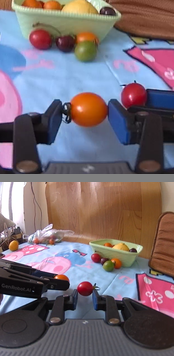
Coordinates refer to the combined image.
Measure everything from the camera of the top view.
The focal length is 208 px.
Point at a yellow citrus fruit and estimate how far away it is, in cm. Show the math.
Pixel: (80, 7)
Edge pixels: (64, 5), (94, 6)
Size in the image = √((94 − 64)² + (6 − 5)²) = 30 px
Real size ≈ 4.6 cm
Distance = focal length × real size / size in the image = 208 × 4.6 / 30 = 31.9 cm
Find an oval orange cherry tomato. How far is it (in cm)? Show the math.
Pixel: (88, 109)
Edge pixels: (87, 92), (90, 127)
Size in the image = √((90 − 87)² + (127 − 92)²) = 35 px
Real size ≈ 2.6 cm
Distance = focal length × real size / size in the image = 208 × 2.6 / 35 = 15.5 cm
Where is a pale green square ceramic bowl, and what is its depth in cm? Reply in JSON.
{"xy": [65, 20], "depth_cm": 28.0}
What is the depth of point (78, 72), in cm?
25.1
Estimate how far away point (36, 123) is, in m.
0.10
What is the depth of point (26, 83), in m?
0.21
